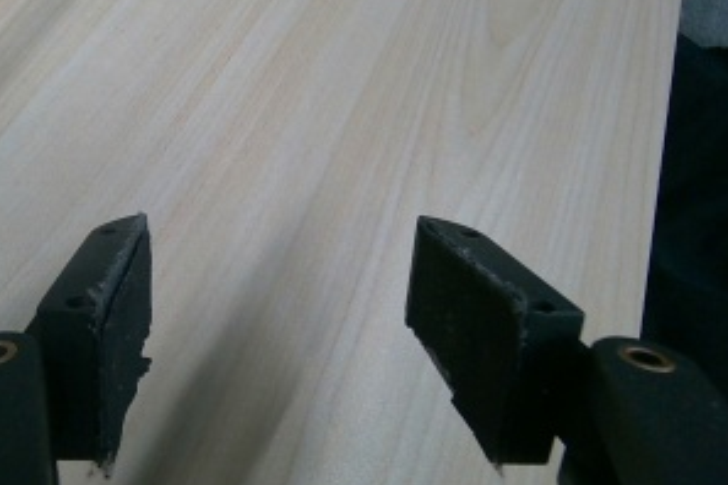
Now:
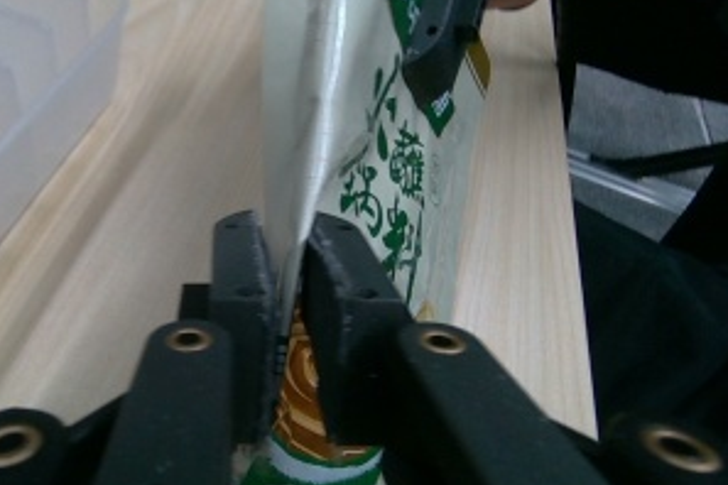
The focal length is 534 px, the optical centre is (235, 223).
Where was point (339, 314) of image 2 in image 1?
on the gripper
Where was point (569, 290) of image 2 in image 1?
[658, 69]
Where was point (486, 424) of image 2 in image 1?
on the gripper
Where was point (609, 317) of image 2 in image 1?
[676, 134]
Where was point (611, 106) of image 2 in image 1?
out of view
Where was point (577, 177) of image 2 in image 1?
hidden
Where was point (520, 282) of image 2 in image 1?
[606, 52]
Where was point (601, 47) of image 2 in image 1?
out of view
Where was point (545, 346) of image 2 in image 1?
[620, 115]
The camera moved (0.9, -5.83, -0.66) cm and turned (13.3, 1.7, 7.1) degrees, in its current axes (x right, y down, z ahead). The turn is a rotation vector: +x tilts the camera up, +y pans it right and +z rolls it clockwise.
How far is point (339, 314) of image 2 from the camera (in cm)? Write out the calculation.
Same point in image 1: it moves with the camera, so can't triangulate
Depth ≈ 7.7 cm
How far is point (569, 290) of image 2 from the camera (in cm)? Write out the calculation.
Same point in image 1: (658, 69)
Lens distortion: small
Without the rotation = (658, 69) rotated by (-13.3, -1.7, -7.1) degrees = (601, 153)
Shift in y = 153 - 290 = -137 px
Pixels from centre = 153 - 223 = -70 px
Depth = (focal length × move down - pixels from centre × move ahead) / shift = (534 × (-5.83) - (-70) × (-0.66)) / (-137) = (-3113.22 - 46.2) / (-137) = -3159.42 / (-137) = 23.1 cm
